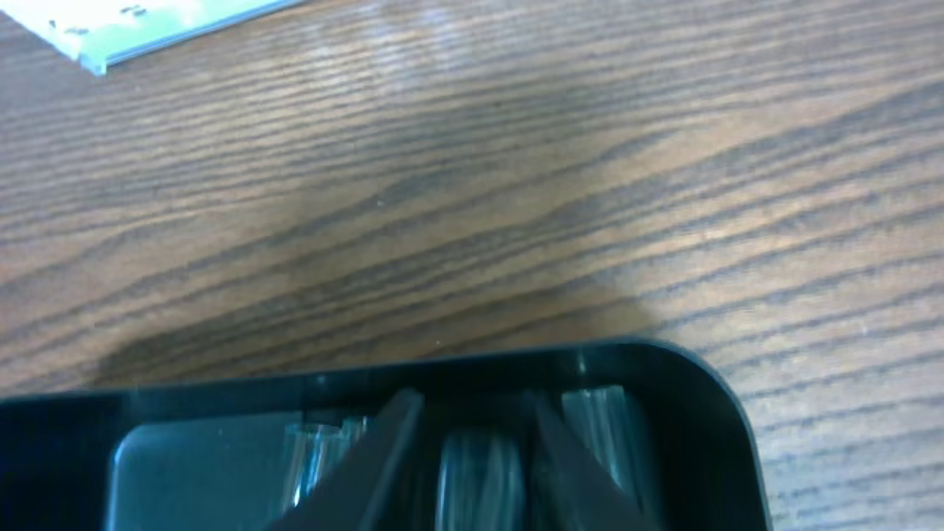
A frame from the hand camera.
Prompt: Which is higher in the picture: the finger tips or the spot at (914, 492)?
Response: the finger tips

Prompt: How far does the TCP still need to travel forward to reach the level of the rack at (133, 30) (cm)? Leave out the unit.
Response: 12.9

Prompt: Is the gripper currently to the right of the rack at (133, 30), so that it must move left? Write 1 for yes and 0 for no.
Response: 1

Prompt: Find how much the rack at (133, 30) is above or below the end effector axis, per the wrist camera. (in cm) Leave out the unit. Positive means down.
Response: -6.8

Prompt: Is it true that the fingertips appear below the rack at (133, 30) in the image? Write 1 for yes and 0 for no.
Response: 1

